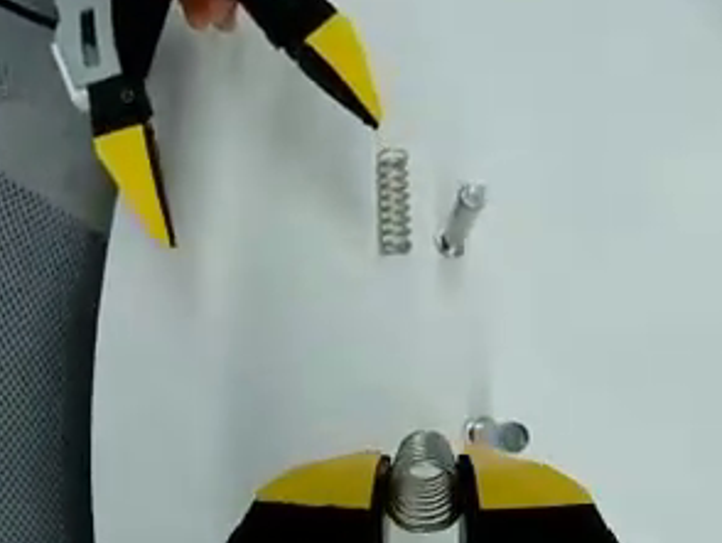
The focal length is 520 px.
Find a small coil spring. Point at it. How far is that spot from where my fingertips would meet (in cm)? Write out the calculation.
Where the fingertips would meet: at (419, 468), depth ≈ 12.5 cm
Small coil spring: at (394, 187), depth ≈ 26.3 cm
Ahead = object depth - fingertip depth = 26.3 - 12.5 = 13.8 cm
Right of the fingertips ≈ -0.9 cm
Down from the fingertips ≈ -8.3 cm
Distance = sqrt(ahead^2 + right^2 + down^2) = sqrt(13.8^2 + (-0.9)^2 + (-8.3)^2) = 16.1 cm
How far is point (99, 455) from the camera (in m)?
0.205
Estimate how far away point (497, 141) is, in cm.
28.1
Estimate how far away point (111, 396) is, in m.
0.216
